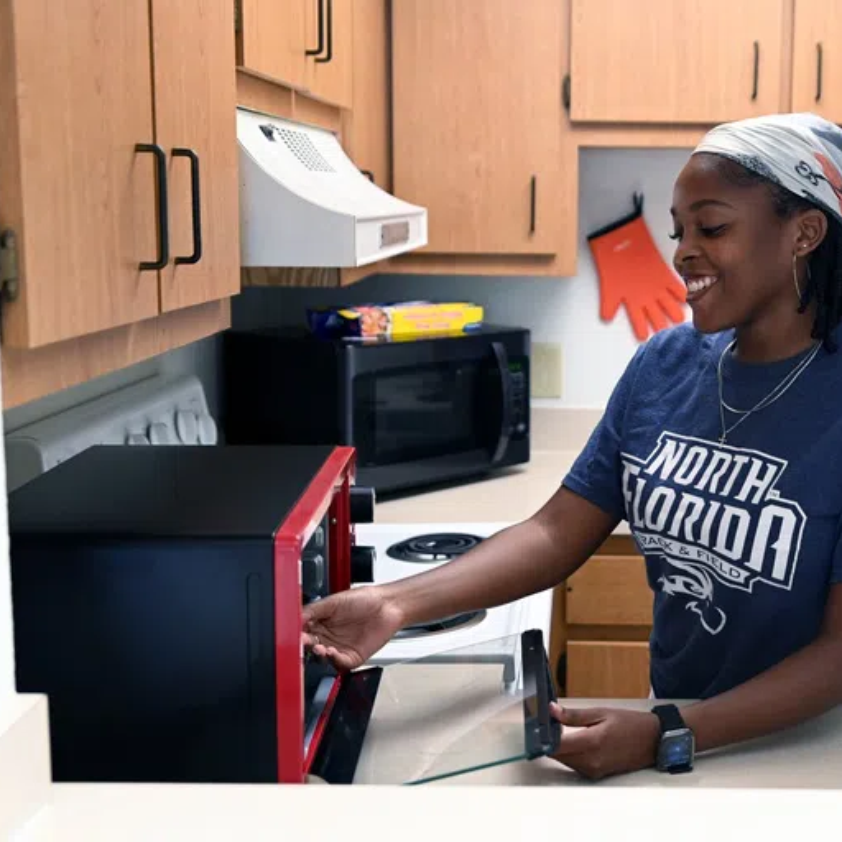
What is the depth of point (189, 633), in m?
1.001
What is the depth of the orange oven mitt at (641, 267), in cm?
315.4
